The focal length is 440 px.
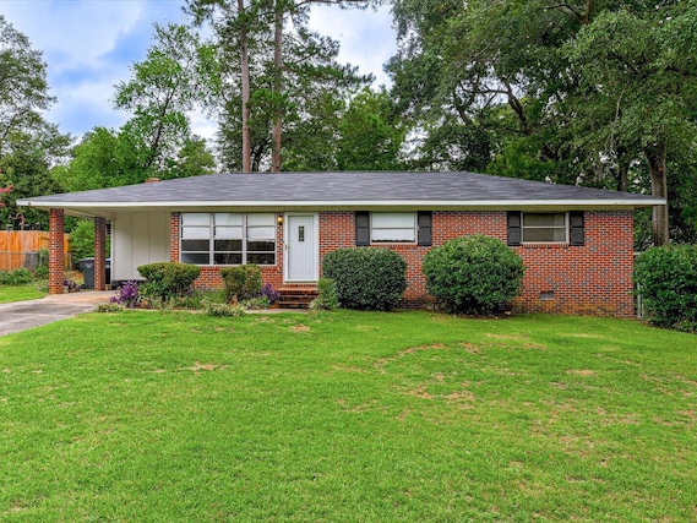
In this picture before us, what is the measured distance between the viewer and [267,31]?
20.5 m

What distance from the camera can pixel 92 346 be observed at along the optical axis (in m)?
5.87

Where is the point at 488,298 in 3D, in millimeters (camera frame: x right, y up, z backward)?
(2847, -754, -9130)

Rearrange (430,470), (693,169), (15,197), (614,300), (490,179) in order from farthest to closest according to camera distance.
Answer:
1. (15,197)
2. (693,169)
3. (490,179)
4. (614,300)
5. (430,470)

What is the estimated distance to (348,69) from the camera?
20.7 m

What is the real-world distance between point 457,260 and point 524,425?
5654 mm

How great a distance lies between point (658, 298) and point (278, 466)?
8976mm

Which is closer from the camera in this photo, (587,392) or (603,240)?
(587,392)

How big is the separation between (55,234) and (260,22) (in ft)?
43.6

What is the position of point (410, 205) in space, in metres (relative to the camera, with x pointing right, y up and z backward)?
(1.53, 1.39, -10.95)

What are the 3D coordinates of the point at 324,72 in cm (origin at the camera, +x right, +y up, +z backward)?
(-113, 861, -2012)

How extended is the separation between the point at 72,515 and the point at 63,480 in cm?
42

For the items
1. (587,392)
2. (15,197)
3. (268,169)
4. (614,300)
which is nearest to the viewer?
(587,392)

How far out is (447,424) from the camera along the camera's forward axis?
390cm

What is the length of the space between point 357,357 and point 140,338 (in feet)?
10.5

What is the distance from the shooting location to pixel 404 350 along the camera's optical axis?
20.8ft

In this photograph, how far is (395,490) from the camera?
2842 mm

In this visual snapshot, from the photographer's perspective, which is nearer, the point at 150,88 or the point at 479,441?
the point at 479,441

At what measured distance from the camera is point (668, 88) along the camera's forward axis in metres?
10.4

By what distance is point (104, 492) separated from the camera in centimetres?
268

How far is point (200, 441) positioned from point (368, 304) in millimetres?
6744

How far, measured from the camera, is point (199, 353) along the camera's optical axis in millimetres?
5796

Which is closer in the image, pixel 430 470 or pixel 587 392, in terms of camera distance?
pixel 430 470
